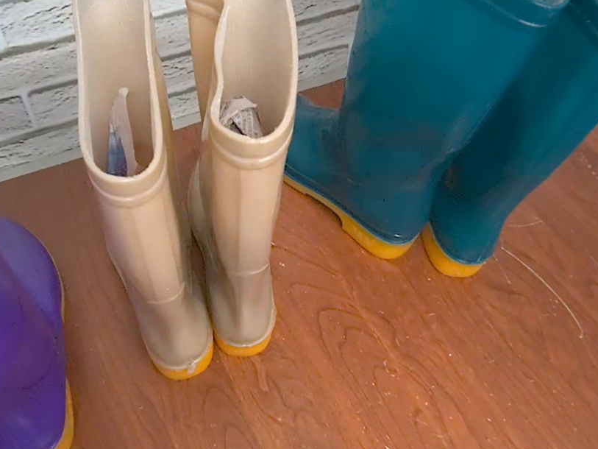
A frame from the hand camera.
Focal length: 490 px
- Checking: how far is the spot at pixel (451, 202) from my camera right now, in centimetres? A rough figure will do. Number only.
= 49
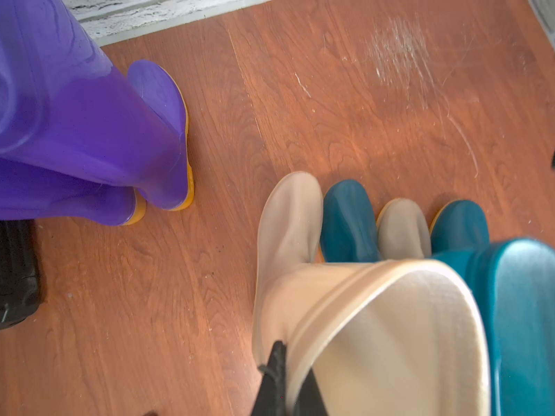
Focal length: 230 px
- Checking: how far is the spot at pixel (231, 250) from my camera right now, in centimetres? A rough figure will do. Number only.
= 38
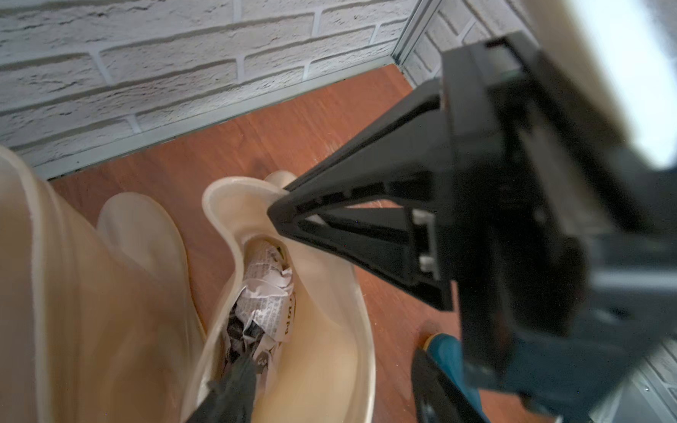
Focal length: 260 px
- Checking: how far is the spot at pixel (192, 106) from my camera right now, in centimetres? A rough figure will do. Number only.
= 41
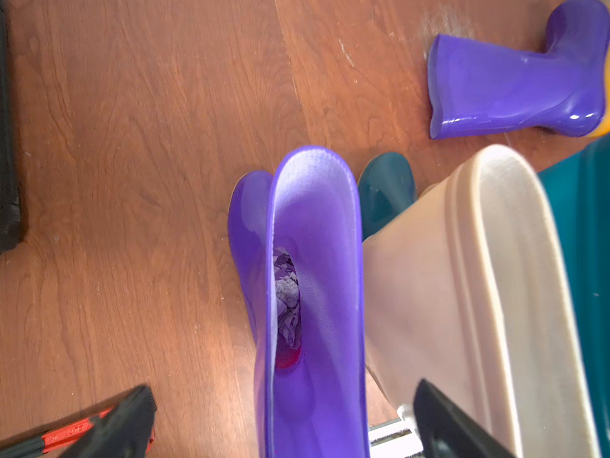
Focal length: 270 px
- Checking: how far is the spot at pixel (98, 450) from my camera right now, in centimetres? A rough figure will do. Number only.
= 6
